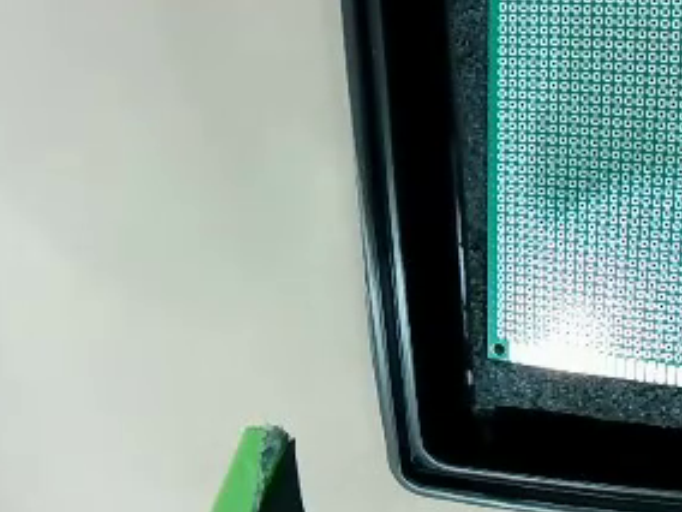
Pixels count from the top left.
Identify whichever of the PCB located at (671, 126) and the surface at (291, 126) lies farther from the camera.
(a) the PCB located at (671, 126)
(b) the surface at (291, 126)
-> b
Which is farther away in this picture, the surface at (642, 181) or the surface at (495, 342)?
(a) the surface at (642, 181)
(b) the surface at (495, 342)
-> b
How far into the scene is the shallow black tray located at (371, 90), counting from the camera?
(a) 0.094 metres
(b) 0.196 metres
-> b
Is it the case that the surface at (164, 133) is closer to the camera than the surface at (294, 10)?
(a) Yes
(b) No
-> b
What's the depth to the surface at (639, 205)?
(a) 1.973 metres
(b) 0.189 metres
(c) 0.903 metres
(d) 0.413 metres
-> b
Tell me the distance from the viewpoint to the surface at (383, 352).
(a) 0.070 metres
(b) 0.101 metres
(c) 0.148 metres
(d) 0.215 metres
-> d
